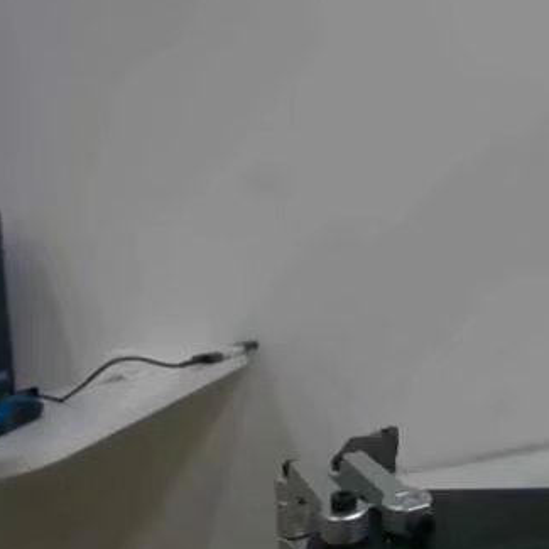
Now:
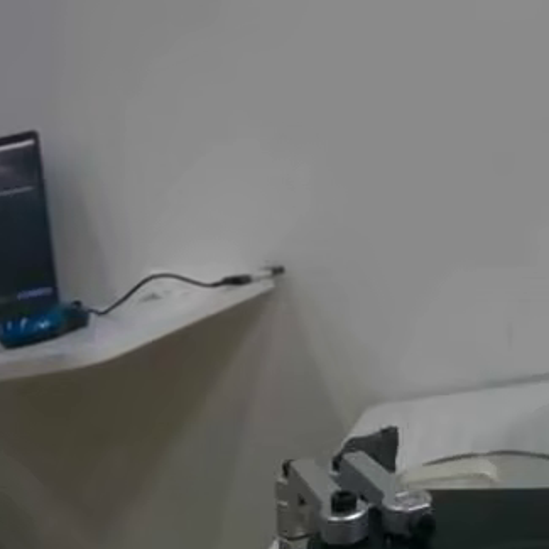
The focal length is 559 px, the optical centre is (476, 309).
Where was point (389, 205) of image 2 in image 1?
[365, 275]
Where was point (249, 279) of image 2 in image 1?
[220, 357]
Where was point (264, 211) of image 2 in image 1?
[236, 285]
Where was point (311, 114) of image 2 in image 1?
[284, 186]
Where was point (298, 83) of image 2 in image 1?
[270, 156]
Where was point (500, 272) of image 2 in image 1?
[482, 340]
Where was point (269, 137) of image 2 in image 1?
[241, 210]
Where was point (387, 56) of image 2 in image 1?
[360, 128]
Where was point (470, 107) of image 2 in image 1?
[445, 175]
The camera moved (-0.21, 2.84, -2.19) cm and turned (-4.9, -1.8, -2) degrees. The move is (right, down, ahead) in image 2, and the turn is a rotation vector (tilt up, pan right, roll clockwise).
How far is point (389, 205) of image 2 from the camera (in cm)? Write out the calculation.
In image 1: (365, 275)
Lens distortion: small
Corrected for the turn = (365, 275) rotated by (4.9, 1.8, 2) degrees = (384, 223)
Disparity in y = 223 - 205 = 18 px
Pixels from centre = 223 - 309 = -86 px
Depth = (focal length * move down - pixels from centre * move ahead) / disparity = (559 * 2.84 - (-86) * (-2.19)) / 18 = (1587.56 - 188.34) / 18 = 1399.22 / 18 = 77.7 cm
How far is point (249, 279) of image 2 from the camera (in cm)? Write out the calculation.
In image 1: (220, 357)
Lens distortion: small
Corrected for the turn = (220, 357) rotated by (4.9, 1.8, 2) degrees = (241, 300)
Disparity in y = 300 - 279 = 21 px
Pixels from centre = 300 - 309 = -9 px
Depth = (focal length * move down - pixels from centre * move ahead) / disparity = (559 * 2.84 - (-9) * (-2.19)) / 21 = (1587.56 - 19.71) / 21 = 1567.85 / 21 = 74.7 cm
